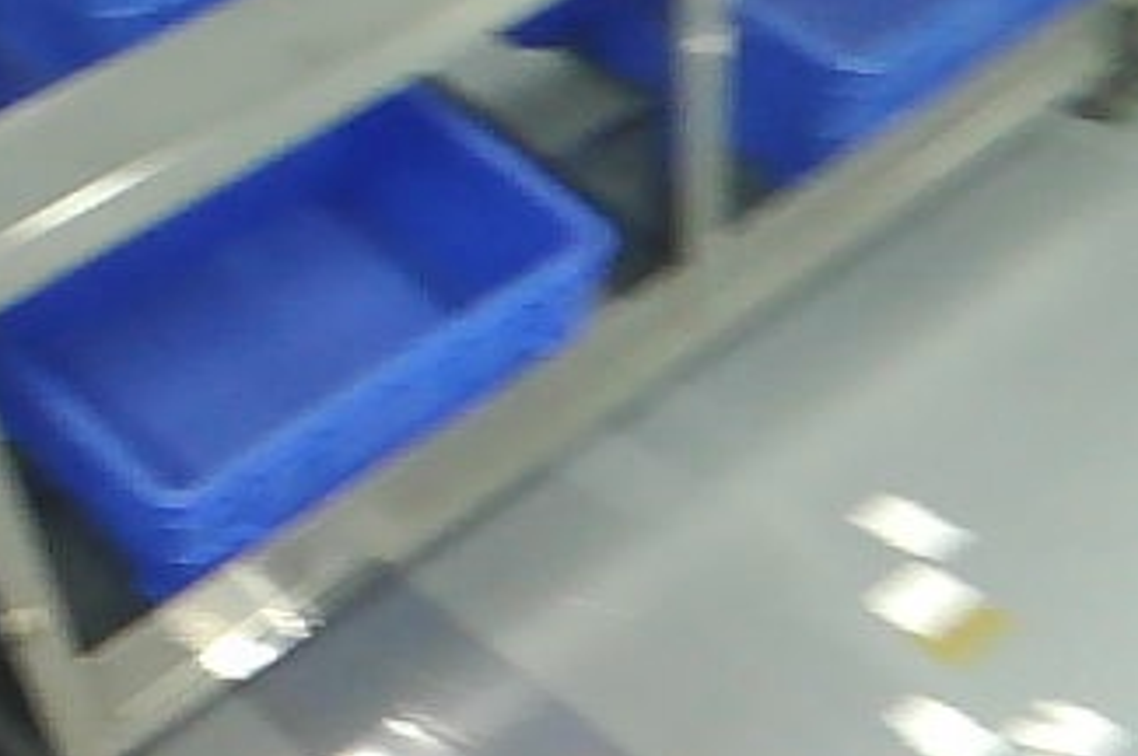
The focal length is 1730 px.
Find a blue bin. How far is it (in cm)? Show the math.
Location: (225, 369)
Edges: (51, 473), (548, 179)
Size in pixels = sqrt((548 - 51)**2 + (473 - 179)**2) = 577 px
Physical size ~ 43.8 cm
Distance = focal length * physical size / size in pixels = 1730 * 43.8 / 577 = 131.3 cm
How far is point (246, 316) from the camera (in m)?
1.433
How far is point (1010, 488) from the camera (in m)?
1.395
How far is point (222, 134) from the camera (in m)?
1.044
